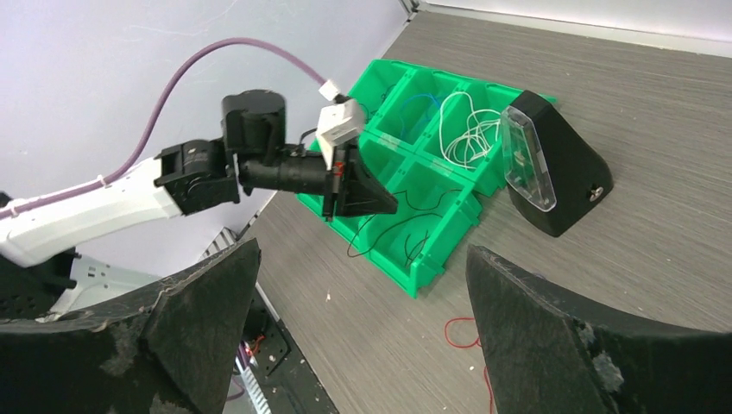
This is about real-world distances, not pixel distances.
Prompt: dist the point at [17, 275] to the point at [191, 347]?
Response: Looks like 45.7 cm.

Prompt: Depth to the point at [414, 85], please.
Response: About 67.4 cm.

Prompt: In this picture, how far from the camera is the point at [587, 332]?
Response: Close to 6.9 cm.

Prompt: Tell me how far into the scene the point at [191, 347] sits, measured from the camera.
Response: I'd say 9.4 cm.

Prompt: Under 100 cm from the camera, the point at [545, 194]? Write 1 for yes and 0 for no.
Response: 1

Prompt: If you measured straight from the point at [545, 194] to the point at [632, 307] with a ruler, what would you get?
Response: About 15.8 cm apart.

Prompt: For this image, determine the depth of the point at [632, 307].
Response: The depth is 41.6 cm.

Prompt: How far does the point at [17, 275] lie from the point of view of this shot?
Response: Roughly 40.2 cm.

